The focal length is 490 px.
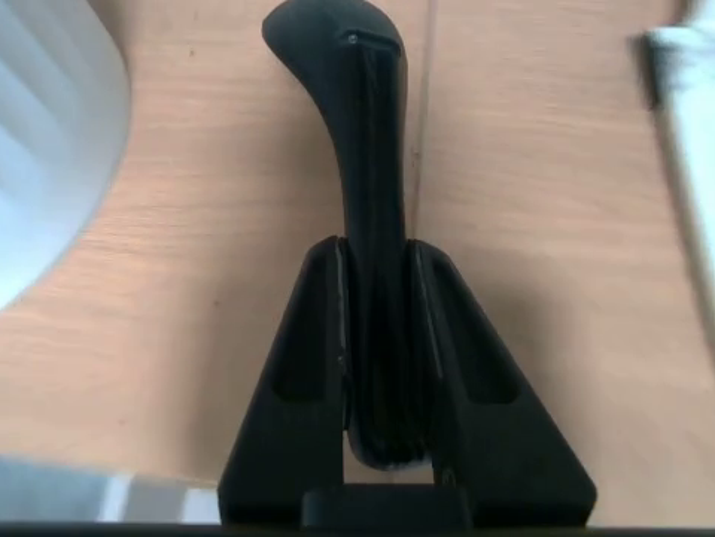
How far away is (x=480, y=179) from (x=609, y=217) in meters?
0.052

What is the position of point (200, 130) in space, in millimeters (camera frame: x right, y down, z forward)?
(-72, -63, 219)

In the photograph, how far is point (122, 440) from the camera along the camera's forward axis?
165 mm

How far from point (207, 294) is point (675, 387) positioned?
166mm

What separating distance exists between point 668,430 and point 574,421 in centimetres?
2.9

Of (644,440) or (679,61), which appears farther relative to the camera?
(679,61)

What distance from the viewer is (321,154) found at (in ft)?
0.691

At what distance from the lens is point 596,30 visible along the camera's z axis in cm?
23.8

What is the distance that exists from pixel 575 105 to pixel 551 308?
0.326 ft

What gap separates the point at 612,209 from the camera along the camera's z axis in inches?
7.63

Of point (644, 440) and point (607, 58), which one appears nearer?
point (644, 440)

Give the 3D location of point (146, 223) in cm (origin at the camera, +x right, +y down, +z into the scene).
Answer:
(-8.7, -1.9, 19.8)

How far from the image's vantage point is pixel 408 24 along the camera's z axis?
24.6cm

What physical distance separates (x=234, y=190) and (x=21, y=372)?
0.346ft

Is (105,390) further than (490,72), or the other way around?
(490,72)

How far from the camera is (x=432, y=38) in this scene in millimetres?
242

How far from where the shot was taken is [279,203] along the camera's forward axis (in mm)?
201

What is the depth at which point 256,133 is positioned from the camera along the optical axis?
0.218 meters

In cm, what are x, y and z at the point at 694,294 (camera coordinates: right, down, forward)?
(12.0, 0.9, 17.7)

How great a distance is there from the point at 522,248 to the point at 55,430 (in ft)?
0.596

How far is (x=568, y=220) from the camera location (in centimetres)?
19.3
